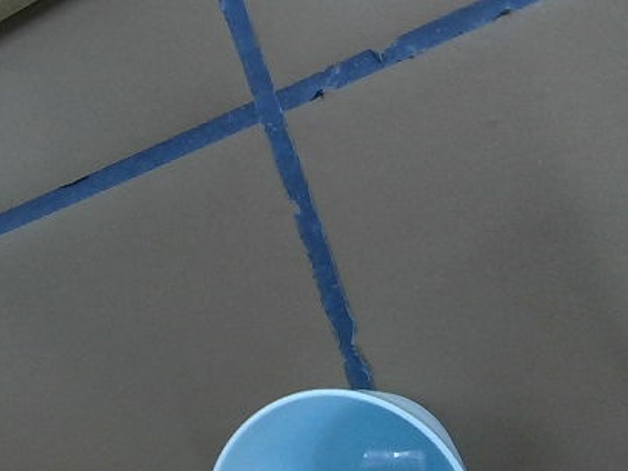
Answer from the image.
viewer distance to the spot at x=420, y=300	274 millimetres
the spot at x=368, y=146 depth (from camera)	284 millimetres
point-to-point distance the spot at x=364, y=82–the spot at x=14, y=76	167 millimetres
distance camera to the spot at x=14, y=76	328 millimetres
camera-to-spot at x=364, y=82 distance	287 millimetres
